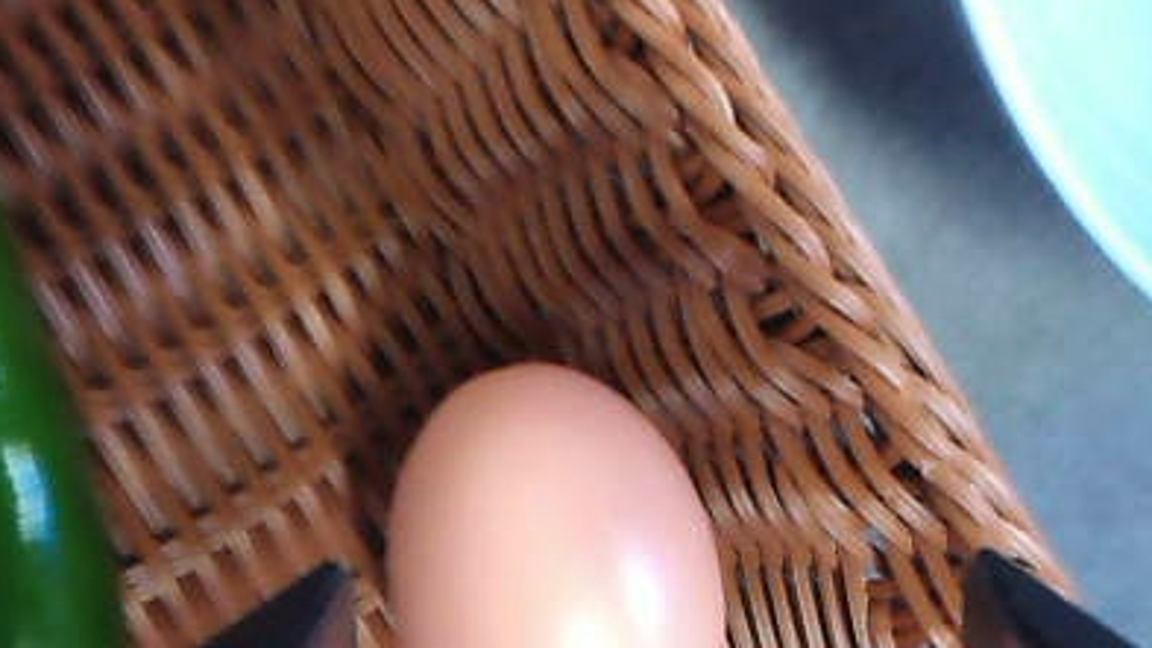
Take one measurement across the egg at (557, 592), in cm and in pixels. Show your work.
Actual size ≈ 4.5 cm
Endpoints: (388, 592), (722, 592)
Size in the image = 722 - 388 = 334 px
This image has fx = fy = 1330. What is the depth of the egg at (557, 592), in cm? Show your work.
Depth = focal length · actual size / size in the image = 1330 · 4.5 / 334 = 17.9 cm
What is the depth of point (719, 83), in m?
0.17
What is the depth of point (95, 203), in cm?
19.2
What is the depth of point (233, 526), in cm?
19.3
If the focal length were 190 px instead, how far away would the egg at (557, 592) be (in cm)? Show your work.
Depth = focal length · actual size / size in the image = 190 · 4.5 / 334 = 2.6 cm
